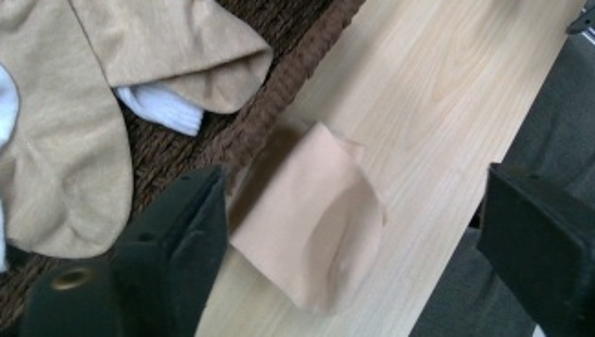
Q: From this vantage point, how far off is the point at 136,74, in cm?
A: 21.5 cm
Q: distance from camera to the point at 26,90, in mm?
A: 207 mm
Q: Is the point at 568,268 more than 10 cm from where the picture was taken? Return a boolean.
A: false
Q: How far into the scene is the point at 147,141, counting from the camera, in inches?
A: 9.0 in
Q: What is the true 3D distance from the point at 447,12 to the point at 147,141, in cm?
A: 23.5 cm
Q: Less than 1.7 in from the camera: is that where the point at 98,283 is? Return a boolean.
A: false
